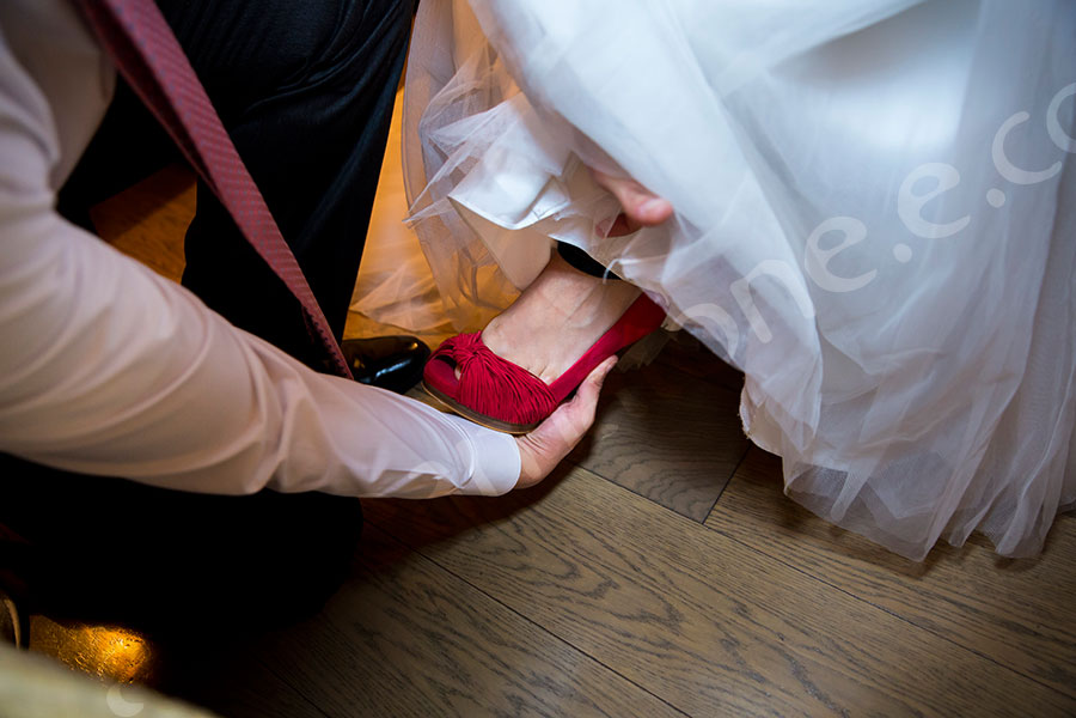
- Tell me how far into the scene the red satin ballet flat sits, measured from the camera. A rough figure will do.
- From the look of it, the red satin ballet flat is 0.68m from the camera.
- Tell me how far into the scene the white shirt cuff sits, measured from the camera. A rough figure will do.
- From the look of it, the white shirt cuff is 0.62m from the camera.
- Tell me how far into the scene the black shoe on floor at pixel (386, 360) sits, measured from the camera. A rough figure will do.
- From the look of it, the black shoe on floor at pixel (386, 360) is 0.80m from the camera.
